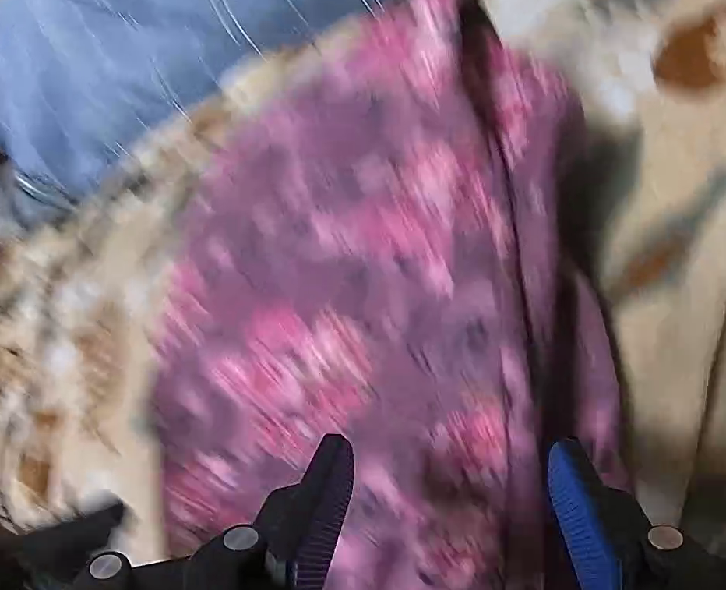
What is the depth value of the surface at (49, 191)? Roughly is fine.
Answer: About 0.68 metres.
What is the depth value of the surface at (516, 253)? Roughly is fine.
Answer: About 0.14 metres.
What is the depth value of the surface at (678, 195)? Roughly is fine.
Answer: About 0.13 metres.
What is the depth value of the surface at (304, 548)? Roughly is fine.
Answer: About 0.08 metres.
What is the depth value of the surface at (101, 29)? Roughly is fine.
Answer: About 0.50 metres.
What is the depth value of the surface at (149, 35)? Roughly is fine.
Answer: About 0.49 metres.
